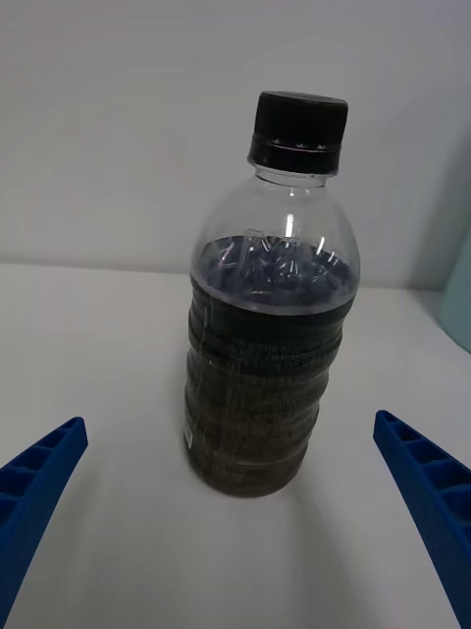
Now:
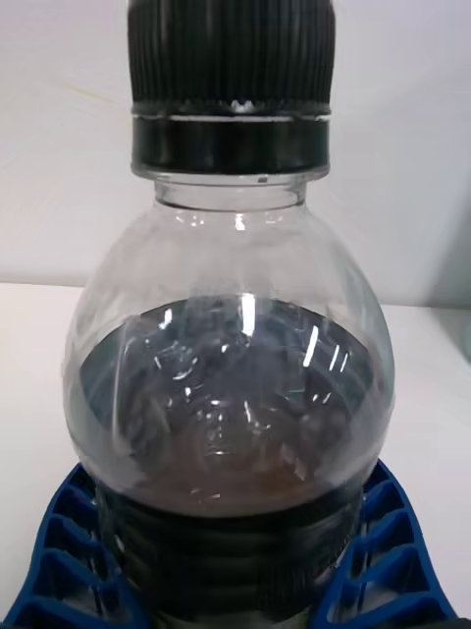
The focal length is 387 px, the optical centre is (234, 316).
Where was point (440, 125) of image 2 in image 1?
[409, 144]
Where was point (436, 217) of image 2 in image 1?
[411, 215]
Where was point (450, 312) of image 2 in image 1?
[429, 294]
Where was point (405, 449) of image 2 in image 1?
[388, 380]
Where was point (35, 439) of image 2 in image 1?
[115, 367]
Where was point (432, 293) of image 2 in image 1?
[413, 278]
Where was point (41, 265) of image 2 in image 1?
[100, 255]
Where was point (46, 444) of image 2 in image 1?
[123, 370]
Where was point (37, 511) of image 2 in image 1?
[125, 407]
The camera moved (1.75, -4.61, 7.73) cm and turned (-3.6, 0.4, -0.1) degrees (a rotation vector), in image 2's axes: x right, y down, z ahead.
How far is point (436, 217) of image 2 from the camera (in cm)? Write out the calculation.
Match in image 1: (411, 215)
Lens distortion: small
Without the rotation = (411, 215) rotated by (3.6, -0.4, 0.1) degrees = (411, 189)
Disparity in y = 189 - 217 = -28 px
Pixels from centre = 189 - 316 = -127 px
Depth = (focal length × move down - pixels from centre × move ahead) / disparity = (387 × (-4.61) - (-127) × 7.73) / (-28) = (-1784.07 - (-981.71)) / (-28) = -802.36 / (-28) = 28.7 cm
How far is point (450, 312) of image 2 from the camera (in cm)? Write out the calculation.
Match in image 1: (429, 294)
Lens distortion: small
Without the rotation = (429, 294) rotated by (3.6, -0.4, 0.1) degrees = (427, 270)
Disparity in y = 270 - 312 = -42 px
Pixels from centre = 270 - 316 = -46 px
Depth = (focal length × move down - pixels from centre × move ahead) / disparity = (387 × (-4.61) - (-46) × 7.73) / (-42) = (-1784.07 - (-355.58)) / (-42) = -1428.49 / (-42) = 34.0 cm
